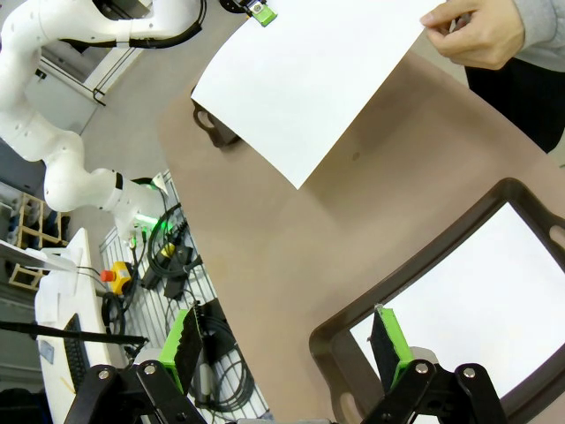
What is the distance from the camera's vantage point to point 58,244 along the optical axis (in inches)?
106.30

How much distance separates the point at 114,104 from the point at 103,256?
2.974 metres

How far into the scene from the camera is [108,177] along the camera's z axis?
789 millimetres

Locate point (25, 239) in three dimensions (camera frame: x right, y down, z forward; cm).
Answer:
(-264.7, 19.7, 247.7)

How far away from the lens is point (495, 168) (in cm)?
40.4

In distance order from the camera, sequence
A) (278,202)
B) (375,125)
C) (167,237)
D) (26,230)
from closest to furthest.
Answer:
(375,125) → (278,202) → (167,237) → (26,230)

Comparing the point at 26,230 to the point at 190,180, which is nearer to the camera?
the point at 190,180

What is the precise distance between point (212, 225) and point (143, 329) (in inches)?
18.26

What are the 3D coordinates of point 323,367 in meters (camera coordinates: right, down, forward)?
(0.056, 0.209, 0.421)

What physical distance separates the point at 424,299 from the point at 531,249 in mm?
171

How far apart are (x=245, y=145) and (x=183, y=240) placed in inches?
14.35

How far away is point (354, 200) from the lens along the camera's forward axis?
50.7 centimetres

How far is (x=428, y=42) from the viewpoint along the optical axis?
1.529 meters

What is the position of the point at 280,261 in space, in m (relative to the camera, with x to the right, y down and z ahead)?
(-0.007, 0.069, 0.541)

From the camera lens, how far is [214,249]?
24.48 inches

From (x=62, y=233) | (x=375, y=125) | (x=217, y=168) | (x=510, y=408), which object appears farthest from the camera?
(x=62, y=233)

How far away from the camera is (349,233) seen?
1.622 ft

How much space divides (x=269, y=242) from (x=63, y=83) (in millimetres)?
4116

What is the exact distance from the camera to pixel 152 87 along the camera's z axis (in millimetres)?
2833

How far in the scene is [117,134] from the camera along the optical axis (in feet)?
9.435

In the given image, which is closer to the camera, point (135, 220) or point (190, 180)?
point (190, 180)

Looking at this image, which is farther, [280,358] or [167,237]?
[167,237]

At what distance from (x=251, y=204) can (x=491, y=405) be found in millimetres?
565
